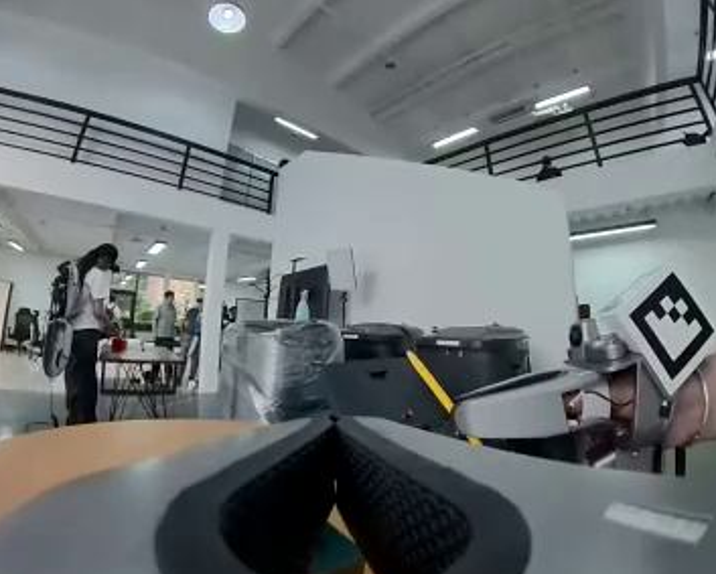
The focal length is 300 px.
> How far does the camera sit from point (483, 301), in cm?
Around 225.6 centimeters
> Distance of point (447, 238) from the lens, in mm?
Around 2519 millimeters
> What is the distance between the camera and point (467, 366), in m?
Around 1.442 meters
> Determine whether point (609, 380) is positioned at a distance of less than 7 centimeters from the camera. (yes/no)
No
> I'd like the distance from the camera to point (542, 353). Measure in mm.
Around 1920 millimeters
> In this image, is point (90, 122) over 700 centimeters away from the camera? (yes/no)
No
